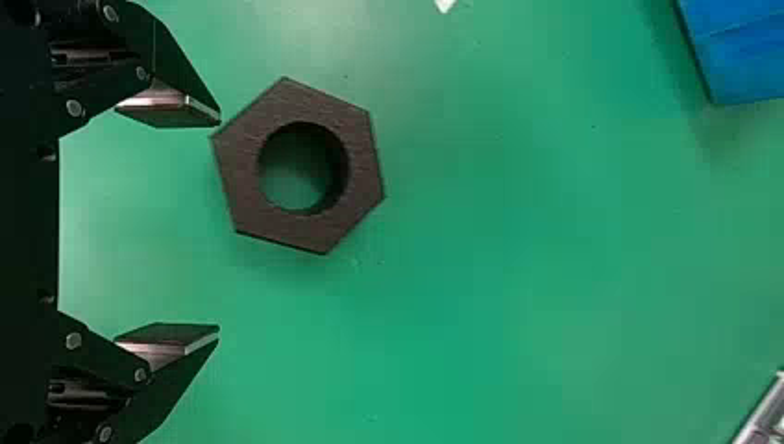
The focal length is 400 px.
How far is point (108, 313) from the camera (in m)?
0.237
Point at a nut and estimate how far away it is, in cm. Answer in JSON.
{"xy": [363, 158], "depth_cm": 23.4}
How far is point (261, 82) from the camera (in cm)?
25.5
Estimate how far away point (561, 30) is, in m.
0.330
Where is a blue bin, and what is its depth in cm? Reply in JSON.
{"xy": [738, 47], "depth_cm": 34.3}
